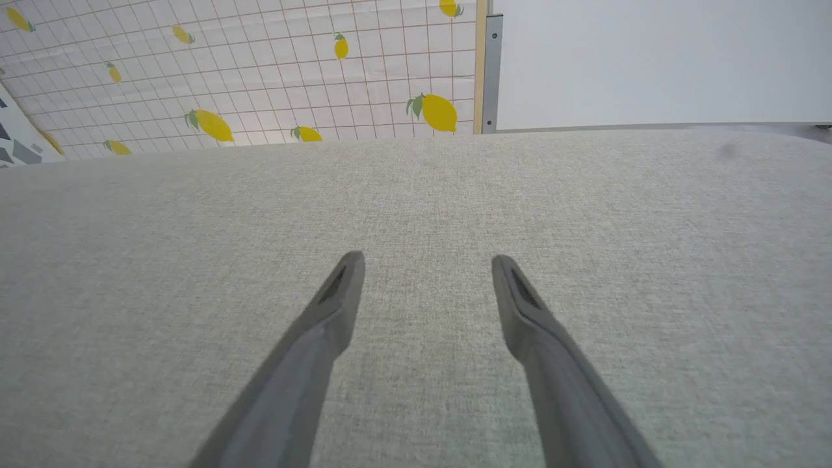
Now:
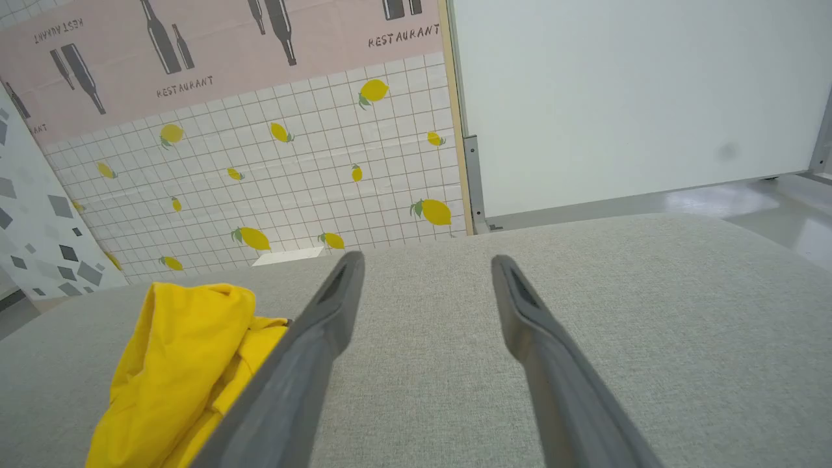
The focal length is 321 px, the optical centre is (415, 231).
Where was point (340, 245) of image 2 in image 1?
[318, 144]
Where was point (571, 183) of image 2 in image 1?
[606, 97]
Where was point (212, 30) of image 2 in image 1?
out of view
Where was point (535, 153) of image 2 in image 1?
[571, 50]
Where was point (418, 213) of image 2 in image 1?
[417, 112]
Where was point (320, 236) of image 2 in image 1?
[293, 130]
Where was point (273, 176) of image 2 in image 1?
[232, 41]
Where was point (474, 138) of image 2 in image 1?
[500, 18]
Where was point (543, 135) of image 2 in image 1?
[586, 26]
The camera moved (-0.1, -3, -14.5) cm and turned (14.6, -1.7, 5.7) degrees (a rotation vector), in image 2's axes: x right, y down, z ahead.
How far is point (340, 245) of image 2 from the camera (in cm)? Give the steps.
Same point in image 1: (318, 144)
Lens distortion: small
Without the rotation = (318, 144) rotated by (-14.6, 1.7, -5.7) degrees = (327, 237)
Parallax in x = 327 - 340 = -13 px
Pixels from centre = 327 - 415 = -88 px
Depth = (focal length × move right - pixels from centre × move ahead) / parallax = (321 × (-0.1) - (-88) × (-14.5)) / (-13) = (-32.1 - 1276) / (-13) = -1308.1 / (-13) = 100.6 cm
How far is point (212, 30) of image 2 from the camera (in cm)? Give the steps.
Same point in image 1: out of view, so can't triangulate
Depth by eye ≈ 77.0 cm
